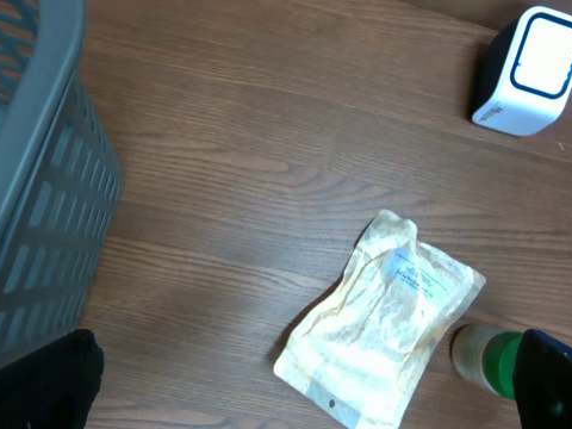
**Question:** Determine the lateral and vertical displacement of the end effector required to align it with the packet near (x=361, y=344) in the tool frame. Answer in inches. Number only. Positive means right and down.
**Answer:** [+3.0, +9.2]

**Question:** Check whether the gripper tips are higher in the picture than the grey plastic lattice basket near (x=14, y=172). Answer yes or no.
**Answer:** no

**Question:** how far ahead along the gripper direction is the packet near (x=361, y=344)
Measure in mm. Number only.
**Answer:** 240

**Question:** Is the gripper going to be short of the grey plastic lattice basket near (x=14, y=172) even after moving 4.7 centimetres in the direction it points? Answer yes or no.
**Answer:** yes

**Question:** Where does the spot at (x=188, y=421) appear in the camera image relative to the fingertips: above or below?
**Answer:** below

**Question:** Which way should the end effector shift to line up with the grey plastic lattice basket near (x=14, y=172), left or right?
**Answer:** left

